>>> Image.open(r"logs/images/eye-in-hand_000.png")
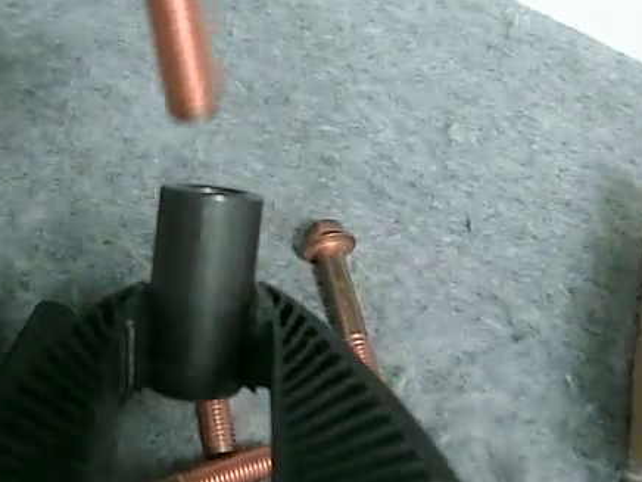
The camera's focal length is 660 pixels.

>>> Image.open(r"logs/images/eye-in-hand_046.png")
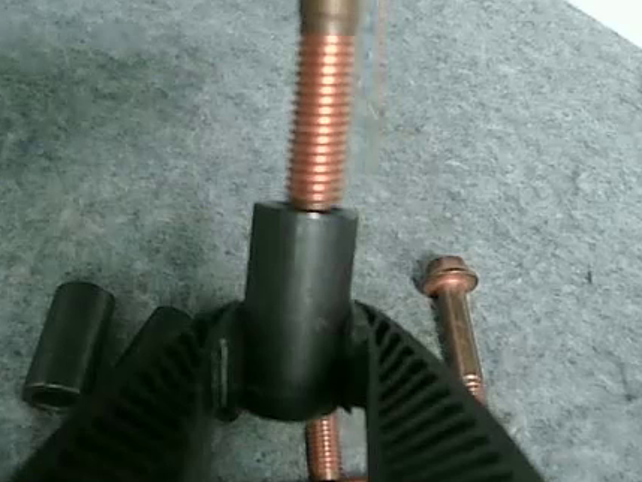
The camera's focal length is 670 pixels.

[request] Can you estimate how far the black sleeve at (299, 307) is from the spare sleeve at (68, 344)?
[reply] approx. 0.099m
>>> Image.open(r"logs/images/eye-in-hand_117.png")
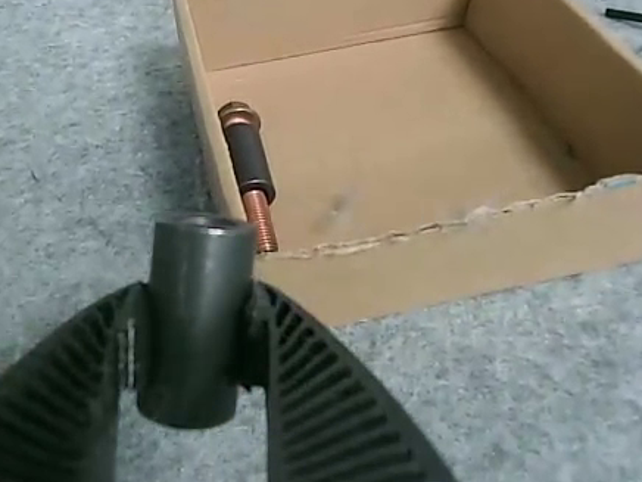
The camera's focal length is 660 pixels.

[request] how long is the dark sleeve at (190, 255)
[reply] approx. 0.036m
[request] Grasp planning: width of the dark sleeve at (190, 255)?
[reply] approx. 0.016m
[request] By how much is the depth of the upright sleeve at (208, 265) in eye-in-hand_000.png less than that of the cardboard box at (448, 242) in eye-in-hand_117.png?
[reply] 0.078m
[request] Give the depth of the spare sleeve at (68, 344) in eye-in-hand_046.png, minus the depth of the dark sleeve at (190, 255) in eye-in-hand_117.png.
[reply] 0.079m
